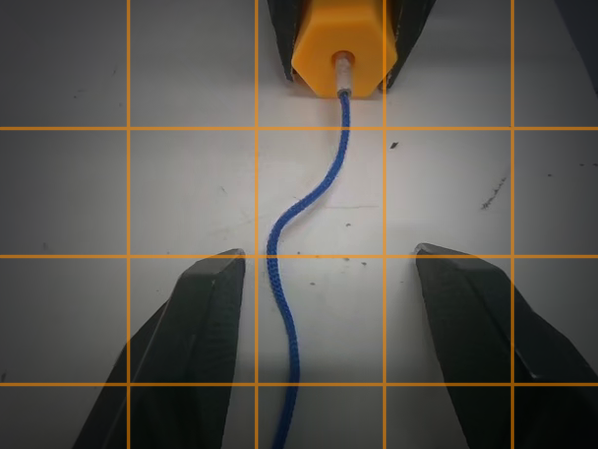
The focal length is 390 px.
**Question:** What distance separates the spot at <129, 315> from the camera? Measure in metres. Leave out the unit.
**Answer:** 0.097

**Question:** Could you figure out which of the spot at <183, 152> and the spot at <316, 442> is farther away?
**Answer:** spot at <183, 152>

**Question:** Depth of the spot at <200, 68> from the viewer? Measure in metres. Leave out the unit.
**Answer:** 0.137

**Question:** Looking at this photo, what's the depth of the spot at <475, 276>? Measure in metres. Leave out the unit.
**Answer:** 0.072

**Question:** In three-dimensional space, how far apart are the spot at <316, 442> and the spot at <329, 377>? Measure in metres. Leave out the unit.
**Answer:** 0.014

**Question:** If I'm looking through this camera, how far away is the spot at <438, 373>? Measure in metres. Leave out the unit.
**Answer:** 0.091

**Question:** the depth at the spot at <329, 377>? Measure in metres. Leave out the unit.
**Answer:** 0.090

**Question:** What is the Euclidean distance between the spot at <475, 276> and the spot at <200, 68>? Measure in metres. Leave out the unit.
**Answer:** 0.114

